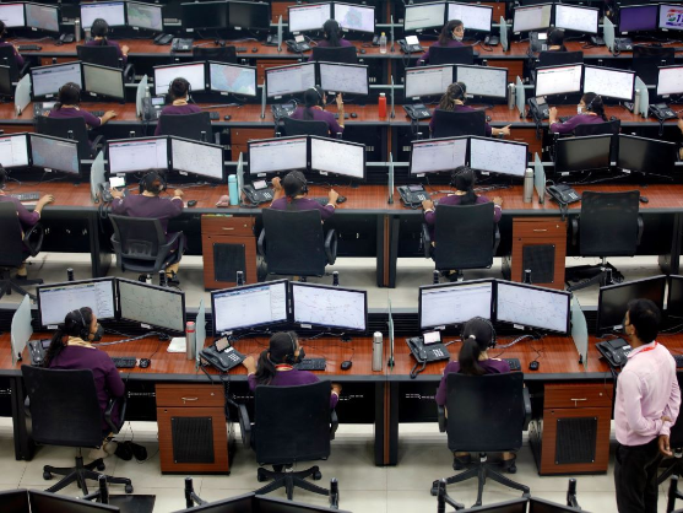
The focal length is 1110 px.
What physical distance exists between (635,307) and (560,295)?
121 centimetres

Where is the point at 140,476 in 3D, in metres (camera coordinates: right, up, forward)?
(-1.23, -1.34, 6.76)

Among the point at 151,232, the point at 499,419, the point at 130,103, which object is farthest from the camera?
the point at 130,103

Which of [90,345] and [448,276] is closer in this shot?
[90,345]

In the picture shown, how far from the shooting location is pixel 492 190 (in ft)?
29.0

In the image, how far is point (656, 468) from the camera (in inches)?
229

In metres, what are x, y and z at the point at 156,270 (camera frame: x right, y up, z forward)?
(-1.38, -0.11, 8.26)

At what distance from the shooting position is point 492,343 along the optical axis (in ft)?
21.6

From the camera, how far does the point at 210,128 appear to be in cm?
973

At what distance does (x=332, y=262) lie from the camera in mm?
8312

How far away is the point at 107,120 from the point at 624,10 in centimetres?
569

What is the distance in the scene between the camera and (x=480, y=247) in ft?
26.8

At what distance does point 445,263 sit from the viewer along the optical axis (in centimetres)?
820

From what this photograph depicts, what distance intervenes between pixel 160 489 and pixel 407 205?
305cm

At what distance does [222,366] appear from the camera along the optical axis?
261 inches

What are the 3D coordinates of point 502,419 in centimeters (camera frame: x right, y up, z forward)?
(90, -91, 621)

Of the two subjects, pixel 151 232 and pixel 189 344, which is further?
pixel 151 232

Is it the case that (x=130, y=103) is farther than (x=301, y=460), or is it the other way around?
(x=130, y=103)

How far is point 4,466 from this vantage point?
6864mm

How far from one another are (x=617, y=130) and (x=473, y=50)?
289cm

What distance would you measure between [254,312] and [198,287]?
2104 millimetres

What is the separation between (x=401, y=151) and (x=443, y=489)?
17.7 feet

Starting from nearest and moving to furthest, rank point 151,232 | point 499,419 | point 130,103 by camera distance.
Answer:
point 499,419 → point 151,232 → point 130,103
